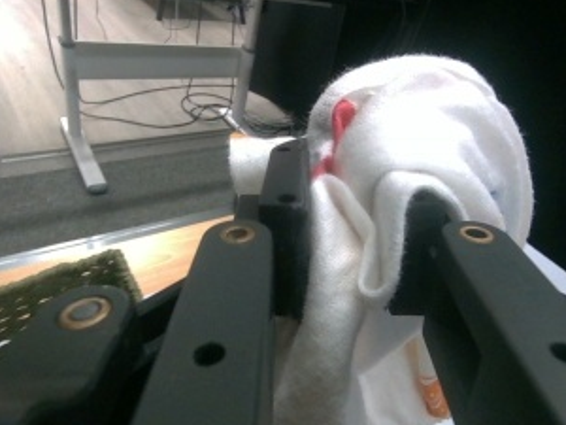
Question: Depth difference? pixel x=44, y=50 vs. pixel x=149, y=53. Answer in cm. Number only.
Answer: 68.5

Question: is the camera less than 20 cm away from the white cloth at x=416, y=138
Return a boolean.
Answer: true

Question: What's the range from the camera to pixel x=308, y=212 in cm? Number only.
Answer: 8.9

